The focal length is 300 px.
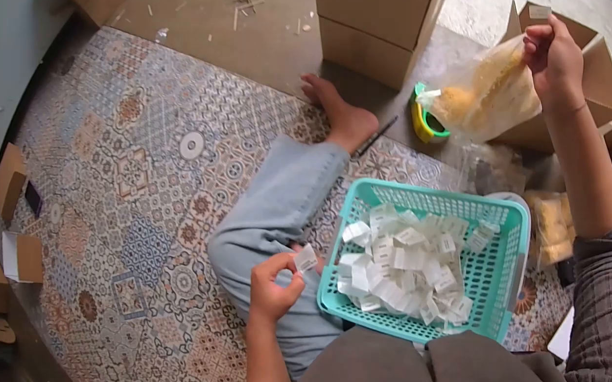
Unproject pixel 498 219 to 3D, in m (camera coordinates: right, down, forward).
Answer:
(0.333, 0.058, 0.451)

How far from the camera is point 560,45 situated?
198 millimetres

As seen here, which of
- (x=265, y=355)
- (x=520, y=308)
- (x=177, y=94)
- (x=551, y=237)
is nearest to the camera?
(x=265, y=355)

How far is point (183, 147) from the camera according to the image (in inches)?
29.40

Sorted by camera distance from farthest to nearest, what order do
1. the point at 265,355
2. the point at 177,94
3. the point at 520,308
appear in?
the point at 177,94
the point at 520,308
the point at 265,355

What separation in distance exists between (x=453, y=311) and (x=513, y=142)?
17.29 inches

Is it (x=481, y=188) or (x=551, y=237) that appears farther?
(x=481, y=188)

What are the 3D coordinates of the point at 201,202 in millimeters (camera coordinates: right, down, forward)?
(-260, 31, 714)

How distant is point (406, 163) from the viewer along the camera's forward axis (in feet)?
2.172

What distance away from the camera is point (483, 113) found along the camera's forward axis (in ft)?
1.042

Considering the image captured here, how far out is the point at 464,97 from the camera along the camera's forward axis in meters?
0.307

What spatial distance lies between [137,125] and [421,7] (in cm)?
79.3

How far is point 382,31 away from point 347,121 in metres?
0.206

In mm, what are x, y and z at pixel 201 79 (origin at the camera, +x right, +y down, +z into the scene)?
(-317, -306, 792)

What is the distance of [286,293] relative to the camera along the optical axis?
0.365 meters

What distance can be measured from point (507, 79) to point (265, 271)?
0.382 metres

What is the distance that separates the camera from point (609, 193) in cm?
19.2

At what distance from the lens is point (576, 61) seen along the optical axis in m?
0.195

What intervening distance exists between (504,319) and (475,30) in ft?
2.868

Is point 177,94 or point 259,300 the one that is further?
point 177,94

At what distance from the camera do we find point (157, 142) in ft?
2.516

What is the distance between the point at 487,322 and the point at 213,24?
3.507 ft

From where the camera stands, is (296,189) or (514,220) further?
(296,189)
